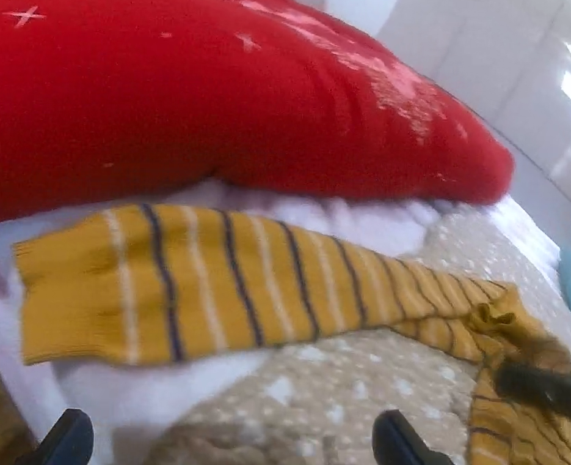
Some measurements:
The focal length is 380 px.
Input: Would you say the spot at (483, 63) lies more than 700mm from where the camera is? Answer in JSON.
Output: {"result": true}
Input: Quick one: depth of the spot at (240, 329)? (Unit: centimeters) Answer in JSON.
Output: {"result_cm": 17.5}
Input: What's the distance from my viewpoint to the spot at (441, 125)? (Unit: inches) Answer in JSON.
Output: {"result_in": 16.5}
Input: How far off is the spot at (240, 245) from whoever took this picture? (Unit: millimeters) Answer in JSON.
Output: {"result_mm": 204}
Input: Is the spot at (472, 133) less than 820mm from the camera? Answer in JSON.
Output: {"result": true}
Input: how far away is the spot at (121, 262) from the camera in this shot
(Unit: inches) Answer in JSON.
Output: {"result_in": 6.7}
